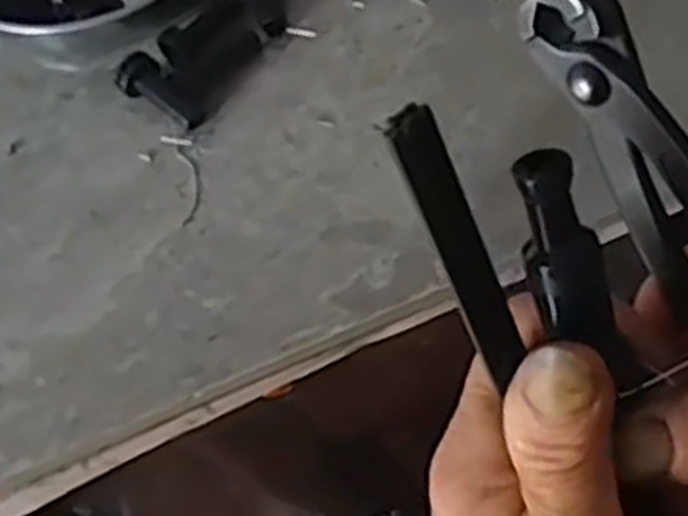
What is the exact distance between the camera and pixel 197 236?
0.39 meters

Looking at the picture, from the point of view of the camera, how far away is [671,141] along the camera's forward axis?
23.4 centimetres

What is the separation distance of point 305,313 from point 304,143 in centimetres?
7.4

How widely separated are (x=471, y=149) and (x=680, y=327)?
138 millimetres

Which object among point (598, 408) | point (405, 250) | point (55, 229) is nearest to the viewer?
point (598, 408)

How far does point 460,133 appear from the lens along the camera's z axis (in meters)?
0.39

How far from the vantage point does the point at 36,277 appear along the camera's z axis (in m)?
0.41

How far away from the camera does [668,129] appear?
0.23 m

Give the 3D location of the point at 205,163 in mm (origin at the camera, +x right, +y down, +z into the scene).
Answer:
(-53, -38, 407)

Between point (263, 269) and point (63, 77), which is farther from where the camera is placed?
point (63, 77)

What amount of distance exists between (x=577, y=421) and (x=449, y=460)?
0.131ft

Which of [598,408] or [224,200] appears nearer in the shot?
[598,408]

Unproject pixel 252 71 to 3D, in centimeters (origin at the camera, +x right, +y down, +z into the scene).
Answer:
(-3.7, -7.8, 42.2)

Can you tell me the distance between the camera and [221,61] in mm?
424

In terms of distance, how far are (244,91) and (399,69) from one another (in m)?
0.06

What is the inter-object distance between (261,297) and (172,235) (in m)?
0.05

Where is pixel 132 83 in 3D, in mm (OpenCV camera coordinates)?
(-83, -70, 418)

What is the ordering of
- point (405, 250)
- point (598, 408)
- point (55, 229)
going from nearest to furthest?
point (598, 408) < point (405, 250) < point (55, 229)

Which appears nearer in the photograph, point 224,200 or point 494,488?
point 494,488

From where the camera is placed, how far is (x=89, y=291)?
39.6 centimetres

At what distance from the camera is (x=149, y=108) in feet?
1.39

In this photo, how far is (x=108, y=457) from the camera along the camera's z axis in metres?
0.38

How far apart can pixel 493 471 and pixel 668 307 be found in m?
0.07
